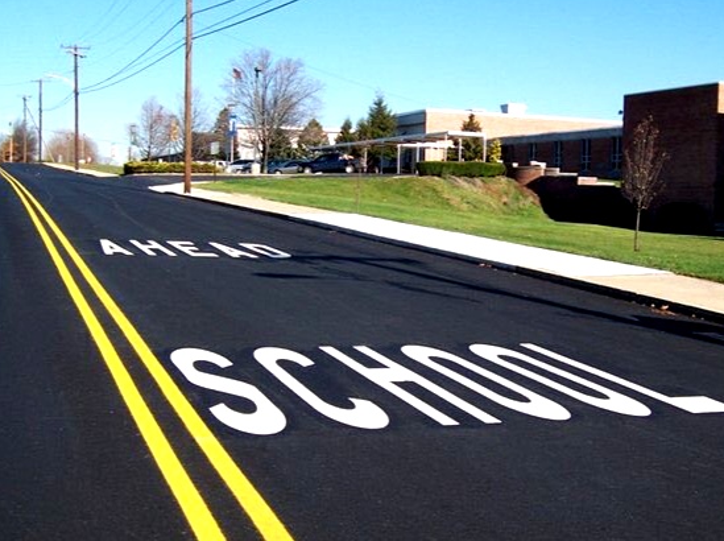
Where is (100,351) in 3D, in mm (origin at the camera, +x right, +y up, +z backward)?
(-2277, -707, -8579)

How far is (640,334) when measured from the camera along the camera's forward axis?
1106 cm

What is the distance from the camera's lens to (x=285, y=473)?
5.72 m

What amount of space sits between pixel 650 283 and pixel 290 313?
687 centimetres

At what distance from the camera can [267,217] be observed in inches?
1123

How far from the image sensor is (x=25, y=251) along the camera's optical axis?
15843mm

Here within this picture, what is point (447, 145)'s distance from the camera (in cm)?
7184

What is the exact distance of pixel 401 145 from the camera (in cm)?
7450

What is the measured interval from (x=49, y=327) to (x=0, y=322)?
449mm

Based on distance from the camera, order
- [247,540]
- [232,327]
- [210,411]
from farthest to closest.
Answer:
1. [232,327]
2. [210,411]
3. [247,540]

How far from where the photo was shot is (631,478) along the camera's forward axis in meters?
5.96

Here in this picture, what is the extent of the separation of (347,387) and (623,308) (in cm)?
654

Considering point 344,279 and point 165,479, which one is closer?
point 165,479

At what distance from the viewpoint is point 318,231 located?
79.0ft

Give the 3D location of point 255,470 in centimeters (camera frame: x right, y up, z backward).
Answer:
(-62, -116, -572)

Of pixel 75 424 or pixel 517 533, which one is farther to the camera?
pixel 75 424

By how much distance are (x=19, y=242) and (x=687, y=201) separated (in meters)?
35.9

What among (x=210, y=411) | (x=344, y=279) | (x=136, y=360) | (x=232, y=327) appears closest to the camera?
(x=210, y=411)

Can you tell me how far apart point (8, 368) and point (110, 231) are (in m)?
13.2

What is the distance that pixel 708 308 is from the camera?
506 inches

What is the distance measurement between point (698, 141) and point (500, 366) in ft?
131

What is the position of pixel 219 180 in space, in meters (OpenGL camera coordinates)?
(-8.08, 5.13, -55.72)
